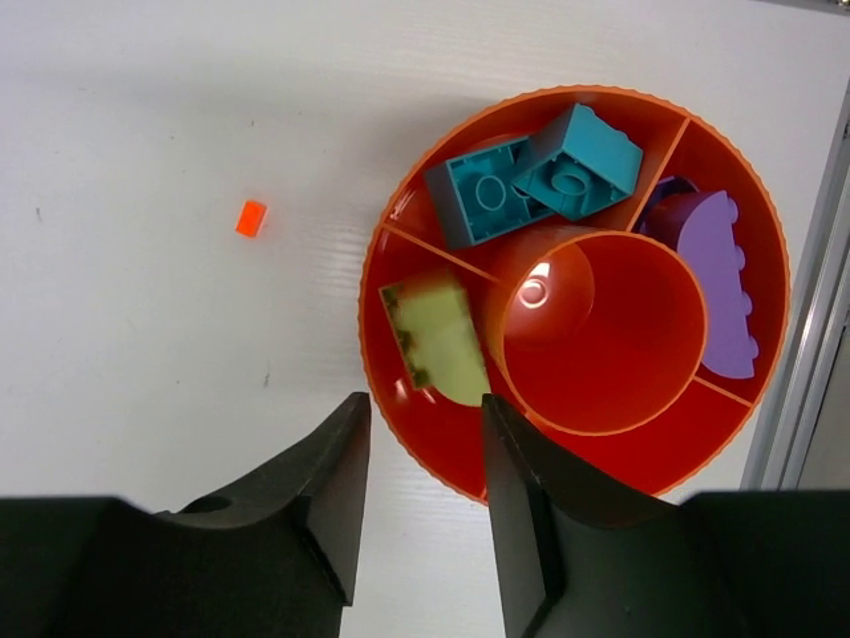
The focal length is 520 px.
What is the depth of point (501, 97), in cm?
24.7
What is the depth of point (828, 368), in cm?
31.1
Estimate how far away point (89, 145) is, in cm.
24.3
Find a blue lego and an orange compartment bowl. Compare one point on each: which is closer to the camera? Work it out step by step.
Blue lego: pixel (579, 165), depth ~ 18.0 cm
Orange compartment bowl: pixel (692, 411), depth ~ 20.2 cm
Comparison: 18.0 < 20.2
Closer to the camera: blue lego
